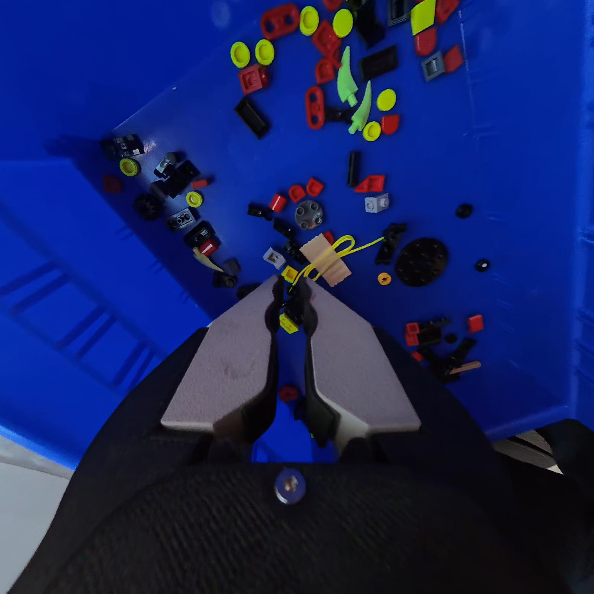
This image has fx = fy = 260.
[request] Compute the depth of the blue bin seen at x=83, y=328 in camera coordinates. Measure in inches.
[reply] 4.0 inches
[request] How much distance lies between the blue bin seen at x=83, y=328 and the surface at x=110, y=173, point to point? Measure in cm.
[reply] 8.1 centimeters
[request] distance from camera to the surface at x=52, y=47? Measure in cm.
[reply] 7.2 centimeters
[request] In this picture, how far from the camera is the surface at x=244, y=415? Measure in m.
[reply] 0.067 meters
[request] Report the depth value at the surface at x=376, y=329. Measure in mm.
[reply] 95 millimeters
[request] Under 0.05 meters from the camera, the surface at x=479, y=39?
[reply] no
